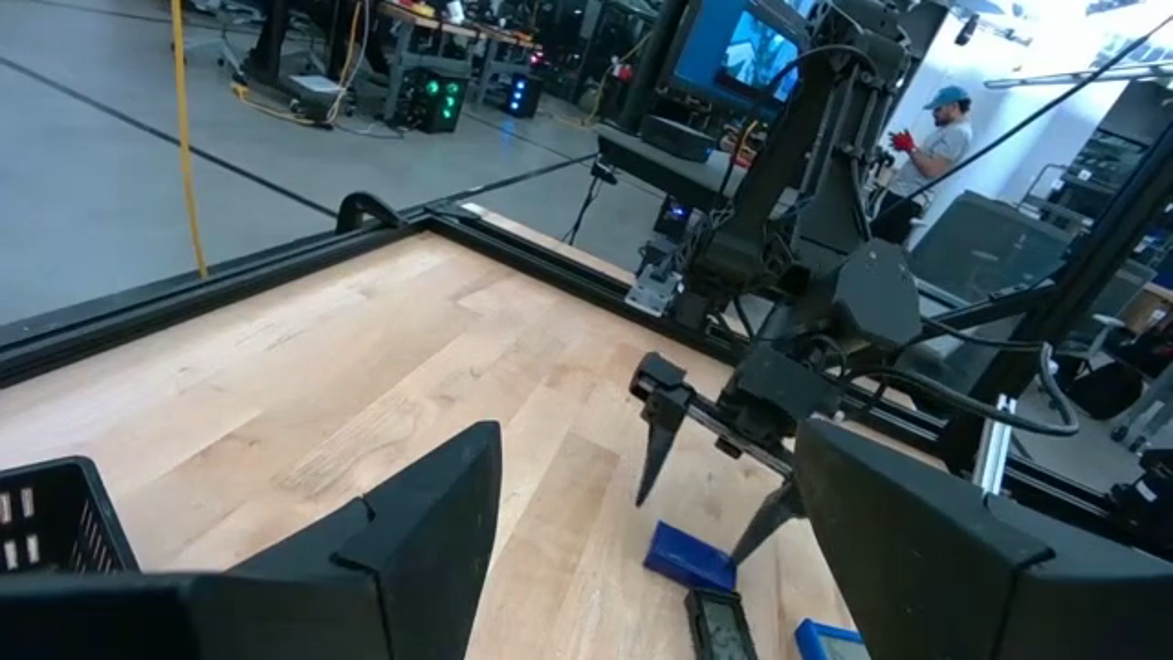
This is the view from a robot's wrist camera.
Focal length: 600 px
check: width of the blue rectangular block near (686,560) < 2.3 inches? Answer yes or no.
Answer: Yes
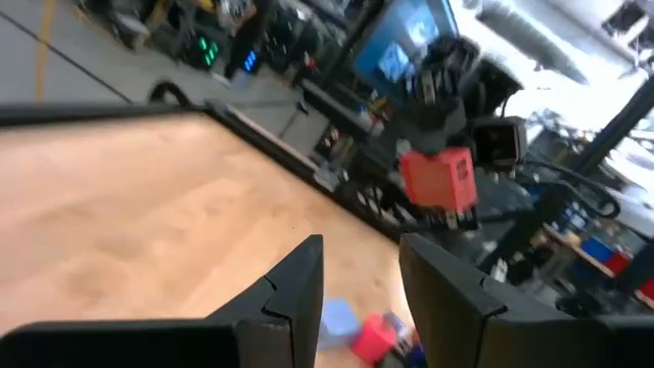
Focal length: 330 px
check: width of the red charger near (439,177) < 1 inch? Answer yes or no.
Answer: No
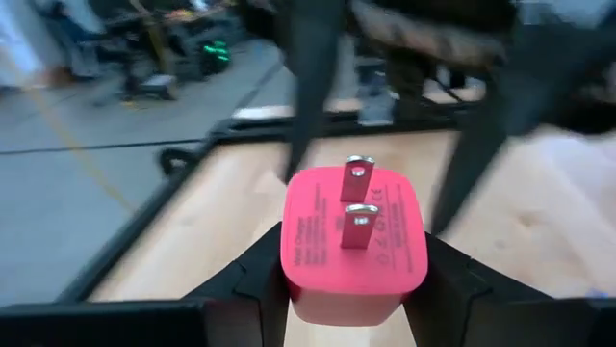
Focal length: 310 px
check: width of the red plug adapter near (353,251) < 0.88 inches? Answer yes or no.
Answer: No
